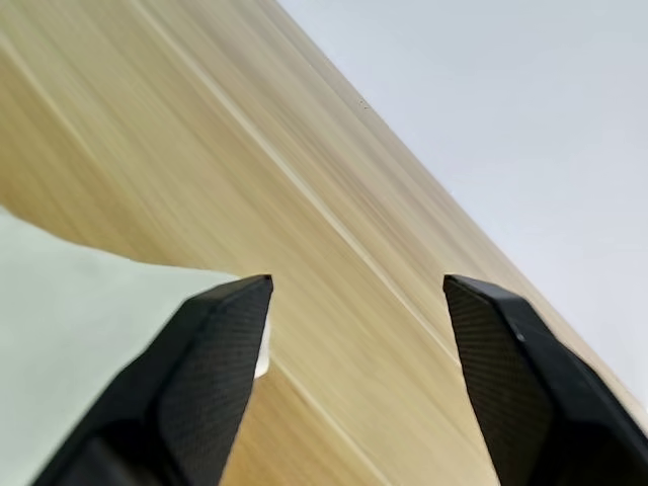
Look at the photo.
Find the depth of pixel (528, 99).
A. 27 in B. 14 in
B. 14 in
Find the depth of pixel (424, 111).
A. 16 in B. 6 in C. 27 in D. 10 in
A. 16 in
Find the depth of pixel (428, 166).
A. 11 in B. 18 in
B. 18 in
Find the depth of pixel (344, 69).
A. 4 in B. 2 in C. 8 in D. 17 in
D. 17 in
Find the depth of pixel (227, 442). No need to be exact.
3 in.
